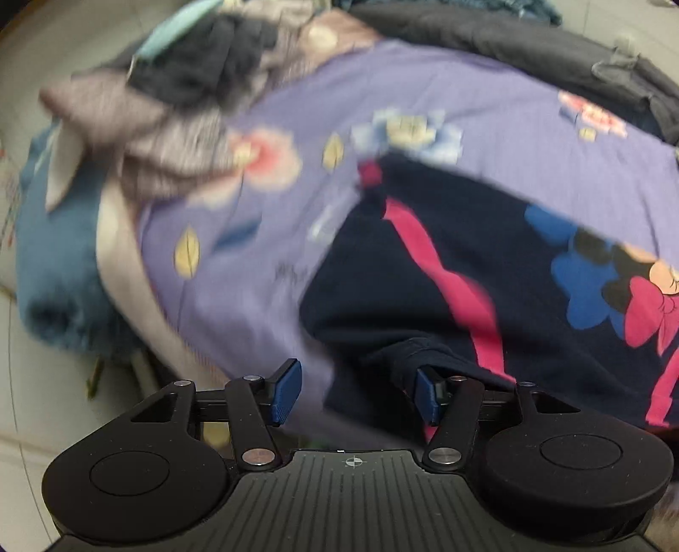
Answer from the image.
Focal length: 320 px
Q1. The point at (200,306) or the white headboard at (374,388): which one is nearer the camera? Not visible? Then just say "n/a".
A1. n/a

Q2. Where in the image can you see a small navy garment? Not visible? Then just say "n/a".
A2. (446,263)

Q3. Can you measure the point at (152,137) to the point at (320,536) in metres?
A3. Approx. 0.423 metres

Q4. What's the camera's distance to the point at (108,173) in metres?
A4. Approx. 0.304 metres

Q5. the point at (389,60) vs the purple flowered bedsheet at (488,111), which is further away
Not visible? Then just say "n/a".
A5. The point at (389,60)

